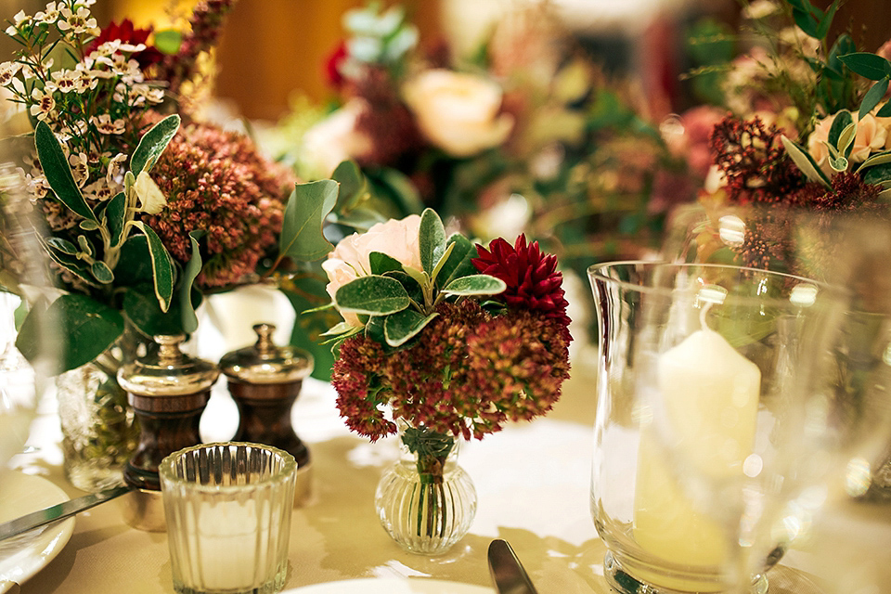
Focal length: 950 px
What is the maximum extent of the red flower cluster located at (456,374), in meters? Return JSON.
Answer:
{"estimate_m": 0.118}
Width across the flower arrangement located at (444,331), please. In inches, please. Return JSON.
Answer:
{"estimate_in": 4.9}
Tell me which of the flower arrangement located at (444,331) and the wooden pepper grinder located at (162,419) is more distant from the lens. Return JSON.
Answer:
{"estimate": "wooden pepper grinder"}
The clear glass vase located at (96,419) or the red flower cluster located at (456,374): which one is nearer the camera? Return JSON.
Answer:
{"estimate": "red flower cluster"}
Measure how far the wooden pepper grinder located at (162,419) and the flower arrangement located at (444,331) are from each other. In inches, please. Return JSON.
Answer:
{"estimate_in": 7.7}
